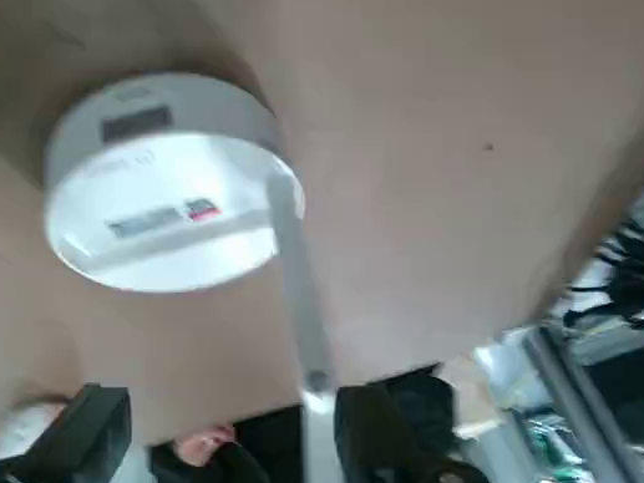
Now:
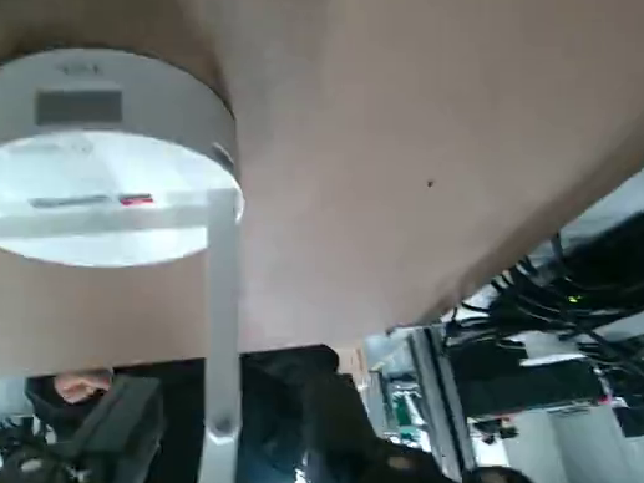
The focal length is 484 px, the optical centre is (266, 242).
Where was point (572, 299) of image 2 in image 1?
out of view
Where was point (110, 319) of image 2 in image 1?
[209, 365]
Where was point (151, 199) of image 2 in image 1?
[215, 208]
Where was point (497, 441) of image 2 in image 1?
out of view
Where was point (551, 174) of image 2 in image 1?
[619, 108]
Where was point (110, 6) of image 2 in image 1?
[145, 34]
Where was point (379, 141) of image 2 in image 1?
[420, 110]
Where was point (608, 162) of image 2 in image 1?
out of view
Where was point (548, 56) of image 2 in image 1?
out of view
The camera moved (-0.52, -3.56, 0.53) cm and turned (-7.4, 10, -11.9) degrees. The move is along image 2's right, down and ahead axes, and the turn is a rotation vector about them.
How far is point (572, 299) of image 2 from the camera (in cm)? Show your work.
In image 1: out of view, so can't triangulate
Estimated depth ≈ 47.1 cm
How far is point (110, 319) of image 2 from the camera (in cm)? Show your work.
In image 1: (209, 365)
Lens distortion: small
Corrected for the turn = (209, 365) rotated by (7.4, -10, 11.9) degrees = (105, 281)
Disparity in y = 281 - 319 = -38 px
Pixels from centre = 281 - 242 = 39 px
Depth = (focal length × move down - pixels from centre × move ahead) / disparity = (484 × (-3.56) - 39 × 0.53) / (-38) = (-1723.04 - 20.67) / (-38) = -1743.71 / (-38) = 45.9 cm
